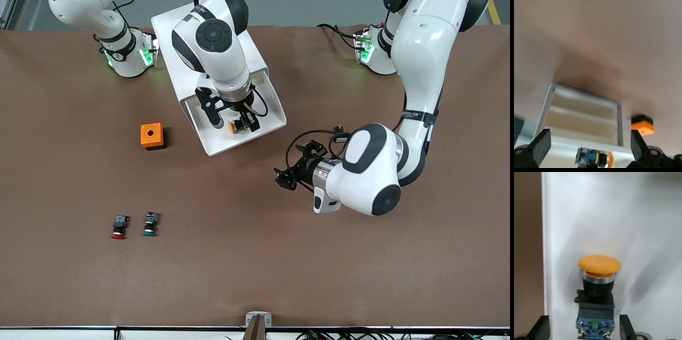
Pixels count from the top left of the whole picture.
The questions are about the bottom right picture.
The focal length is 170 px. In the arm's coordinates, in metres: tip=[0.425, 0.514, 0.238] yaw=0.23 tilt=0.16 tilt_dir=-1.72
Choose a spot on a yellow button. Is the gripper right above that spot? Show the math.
Yellow button: pixel (597, 286)
Going straight down, the gripper lands at: (585, 315)
Gap right in the picture ≈ 0.012 m
Gap up in the picture ≈ 0.026 m
Picture right, in the arm's axes = (cos(yaw), sin(yaw)) = (cos(0.23), sin(0.23)) = (0.974, 0.228)
Picture up, in the arm's axes = (-sin(yaw), cos(yaw)) = (-0.228, 0.974)
Move = gap right × picture right + gap up × picture up = 0.012 × (0.974, 0.228) + 0.026 × (-0.228, 0.974) = (0.006, 0.028) m
Target = tip + move = (0.425, 0.514) + (0.006, 0.028) = (0.431, 0.542) m
Distance to move = √(0.006² + 0.028²) = 0.029 m
Lined up (within 0.02 m)? 0.029 ≥ 0.02, so no
